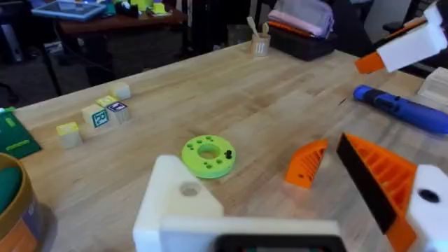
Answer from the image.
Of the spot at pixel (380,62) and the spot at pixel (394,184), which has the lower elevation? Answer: the spot at pixel (380,62)
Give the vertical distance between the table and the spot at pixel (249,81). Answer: ~0.000 m
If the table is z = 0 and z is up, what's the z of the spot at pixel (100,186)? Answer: ~0.000 m
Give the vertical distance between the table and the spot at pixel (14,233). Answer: ~0.063 m
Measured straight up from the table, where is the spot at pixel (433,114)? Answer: ~0.038 m
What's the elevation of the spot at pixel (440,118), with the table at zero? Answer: ~0.037 m
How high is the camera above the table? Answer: ~0.304 m
